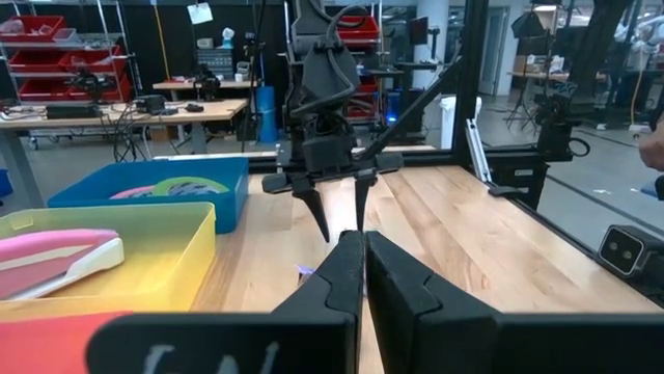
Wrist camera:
From the tips of the fingers, how far forward along the approach axis is the pink stapler seen at (49, 259)?
21.3 cm
Which horizontal and vertical shift centers the end effector on the pink stapler seen at (49, 259)?
left by 31.8 cm and down by 13.6 cm
